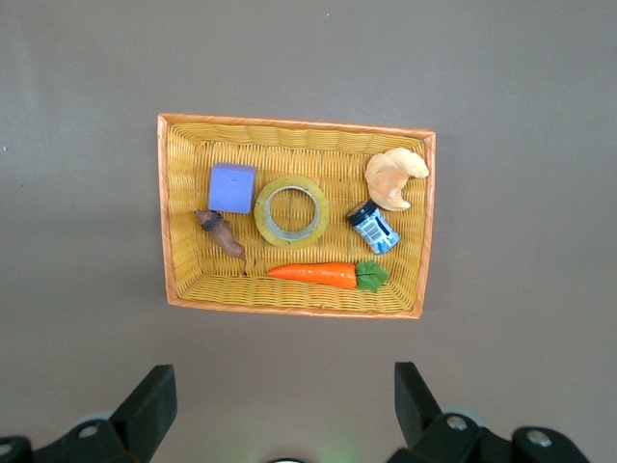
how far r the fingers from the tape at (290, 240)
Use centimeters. Approximately 41.0 centimeters.
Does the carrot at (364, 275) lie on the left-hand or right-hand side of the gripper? Easy: right.
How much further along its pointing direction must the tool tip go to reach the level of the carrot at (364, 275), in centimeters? Something like 41.1 centimeters.
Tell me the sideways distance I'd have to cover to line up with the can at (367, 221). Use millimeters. Something like 100 millimeters to the right.
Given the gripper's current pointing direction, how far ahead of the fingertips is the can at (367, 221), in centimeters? 40.0 centimeters in the pointing direction.
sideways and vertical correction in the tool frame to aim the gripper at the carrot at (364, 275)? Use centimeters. Shift 9.8 centimeters to the right and 5.4 centimeters down.
